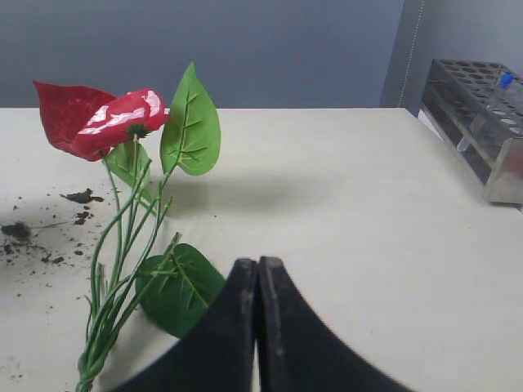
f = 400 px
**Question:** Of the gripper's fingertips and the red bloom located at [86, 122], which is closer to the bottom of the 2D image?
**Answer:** the gripper's fingertips

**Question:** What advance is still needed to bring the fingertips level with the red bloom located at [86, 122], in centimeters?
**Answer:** 34.5

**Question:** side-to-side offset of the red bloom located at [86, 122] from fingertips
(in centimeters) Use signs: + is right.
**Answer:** -18.9

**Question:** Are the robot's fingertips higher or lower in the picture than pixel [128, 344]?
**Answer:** higher

